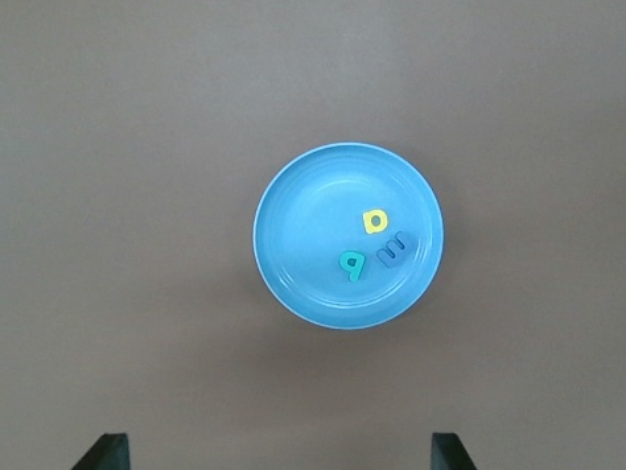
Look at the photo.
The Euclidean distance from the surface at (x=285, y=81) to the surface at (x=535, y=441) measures five hundred millimetres.
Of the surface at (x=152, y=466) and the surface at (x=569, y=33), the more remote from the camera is the surface at (x=152, y=466).
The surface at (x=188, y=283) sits five hundred sixty-two millimetres from the camera.
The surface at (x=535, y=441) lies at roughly five hundred ninety-three millimetres from the camera.
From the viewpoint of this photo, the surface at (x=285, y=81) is five hundred twenty-seven millimetres away.
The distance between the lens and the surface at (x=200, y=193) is five hundred forty-six millimetres.
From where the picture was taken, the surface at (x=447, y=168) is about five hundred forty-one millimetres away.
